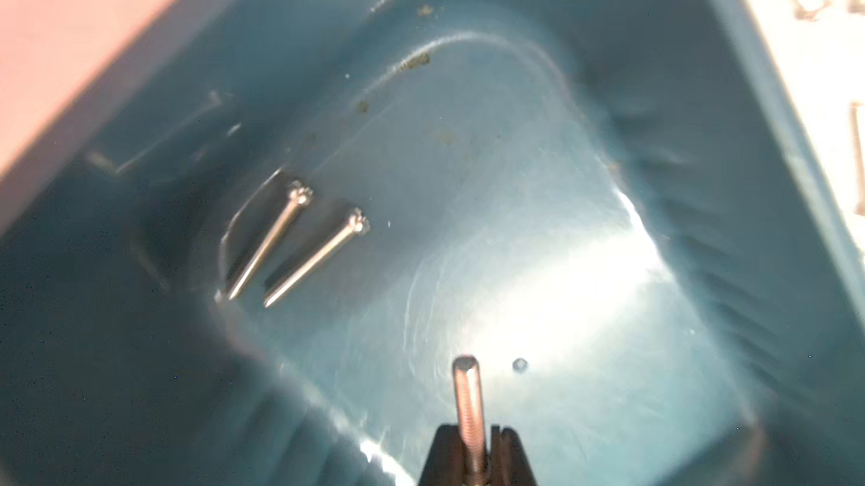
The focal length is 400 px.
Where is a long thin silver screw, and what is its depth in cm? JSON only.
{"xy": [356, 226], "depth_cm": 13.0}
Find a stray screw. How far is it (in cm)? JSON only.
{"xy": [804, 13], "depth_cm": 12.7}
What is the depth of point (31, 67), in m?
0.113
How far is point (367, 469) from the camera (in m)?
0.149
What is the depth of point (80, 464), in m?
0.085
